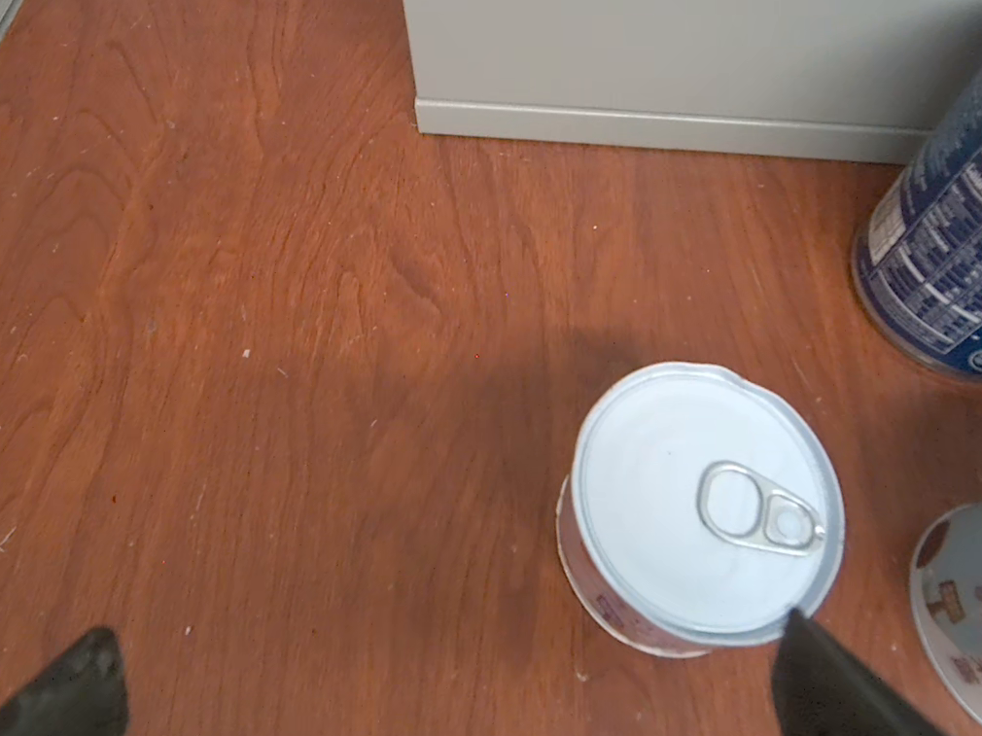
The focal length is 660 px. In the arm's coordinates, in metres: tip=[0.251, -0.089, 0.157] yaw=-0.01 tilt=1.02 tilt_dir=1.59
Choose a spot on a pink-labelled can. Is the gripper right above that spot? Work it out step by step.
Pink-labelled can: at (708, 511)
Going straight down, the gripper lands at: (468, 692)
Offset right in the image ≈ 0.071 m
Offset up in the image ≈ 0.040 m
Image right, in the arm's axes = (cos(yaw), sin(yaw)) = (cos(-0.01), sin(-0.01)) = (1.000, -0.010)
Image up, in the arm's axes = (-sin(yaw), cos(yaw)) = (0.010, 1.000)
Move = offset right × image right + offset up × image up = 0.071 × (1.000, -0.010) + 0.040 × (0.010, 1.000) = (0.071, 0.039) m
Target = tip + move = (0.251, -0.089) + (0.071, 0.039) = (0.322, -0.050) m
Length of the move = √(0.071² + 0.039²) = 0.081 m
Lined up (within 0.02 m)? 0.081 ≥ 0.02, so no
